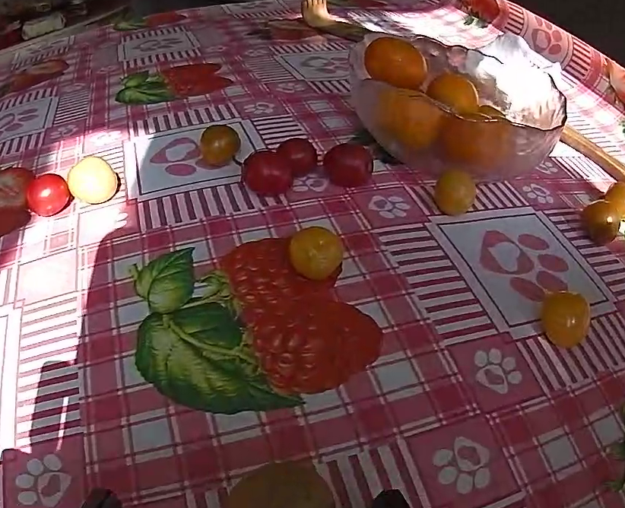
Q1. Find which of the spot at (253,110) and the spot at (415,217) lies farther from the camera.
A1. For the spot at (253,110) versus the spot at (415,217), the deeper object is the spot at (253,110).

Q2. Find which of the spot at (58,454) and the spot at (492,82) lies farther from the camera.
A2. For the spot at (58,454) versus the spot at (492,82), the deeper object is the spot at (492,82).

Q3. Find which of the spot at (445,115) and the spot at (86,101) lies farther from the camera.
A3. For the spot at (445,115) versus the spot at (86,101), the deeper object is the spot at (86,101).

